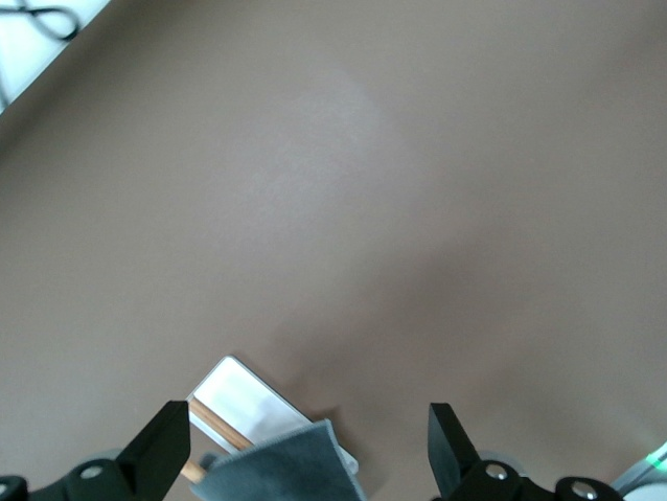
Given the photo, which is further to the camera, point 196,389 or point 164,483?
point 196,389

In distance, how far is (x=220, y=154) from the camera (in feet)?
1.67

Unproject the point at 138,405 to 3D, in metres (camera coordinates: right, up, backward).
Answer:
(-0.250, -0.199, -0.516)

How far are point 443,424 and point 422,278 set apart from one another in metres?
0.39

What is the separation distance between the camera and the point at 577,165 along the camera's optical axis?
0.50 meters

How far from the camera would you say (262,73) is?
504mm

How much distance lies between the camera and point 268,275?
511 millimetres

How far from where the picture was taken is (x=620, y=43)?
49.2 cm

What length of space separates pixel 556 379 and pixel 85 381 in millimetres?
612

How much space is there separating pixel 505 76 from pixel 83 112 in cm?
52.8

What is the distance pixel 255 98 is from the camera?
0.51 m

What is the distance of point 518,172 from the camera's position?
50.5 centimetres

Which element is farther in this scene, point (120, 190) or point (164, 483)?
point (120, 190)

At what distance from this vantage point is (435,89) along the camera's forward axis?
499 mm

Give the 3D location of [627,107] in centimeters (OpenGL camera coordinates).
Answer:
(36.5, 17.8, -49.7)

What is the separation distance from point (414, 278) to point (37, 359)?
0.49 m

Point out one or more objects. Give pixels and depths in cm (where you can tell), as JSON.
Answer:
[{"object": "dark grey towel", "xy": [280, 471]}, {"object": "brown desk", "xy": [344, 188], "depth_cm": 50.8}, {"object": "rack", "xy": [243, 399]}]
